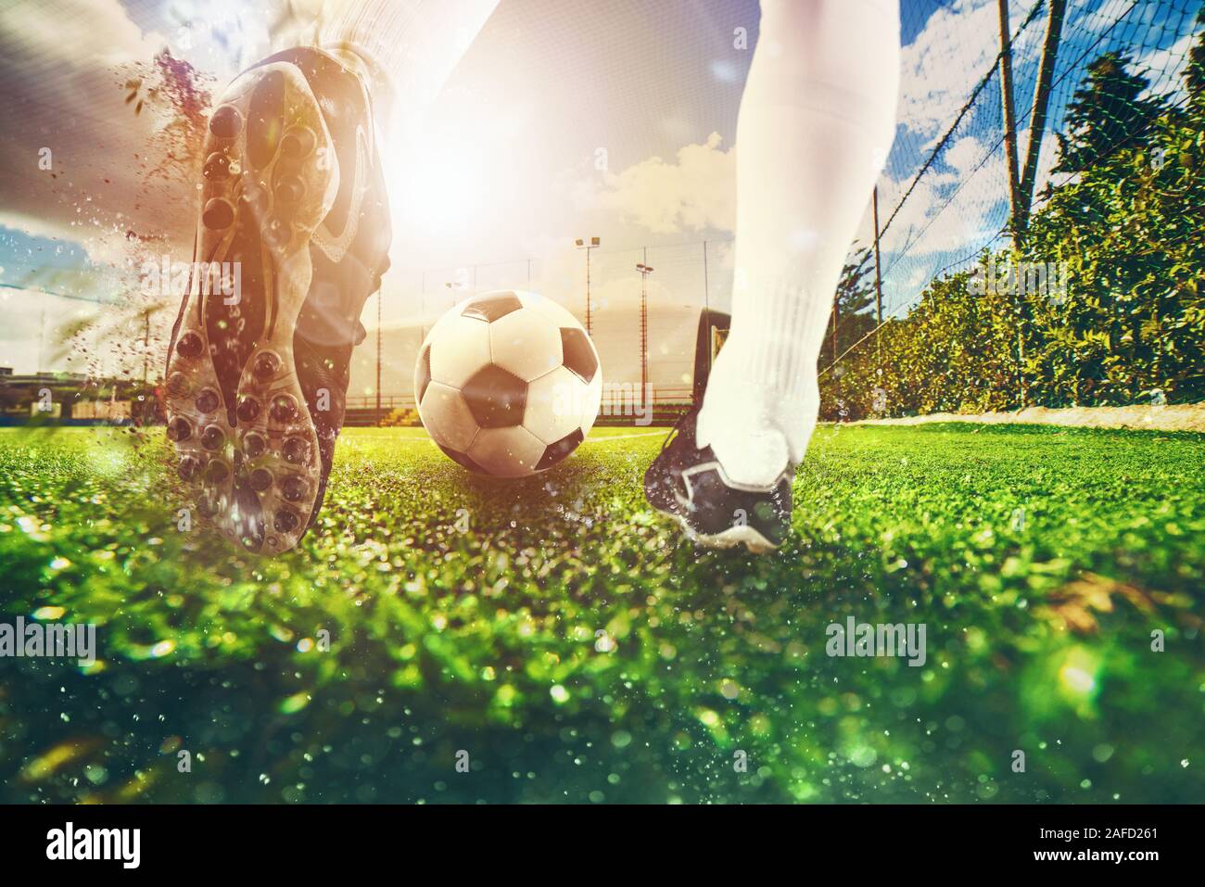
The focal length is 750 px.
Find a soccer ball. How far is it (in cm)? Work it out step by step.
Location: (509, 382)
Endpoints: (420, 356), (598, 409)
Size in pixels = √((598 − 420)² + (409 − 356)²) = 186 px
Physical size ≈ 22.0 cm
Distance from the camera = focal length × physical size / size in pixels = 750 × 22.0 / 186 = 88.7 cm
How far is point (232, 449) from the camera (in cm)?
66.5
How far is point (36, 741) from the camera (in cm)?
57.7
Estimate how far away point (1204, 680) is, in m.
0.571
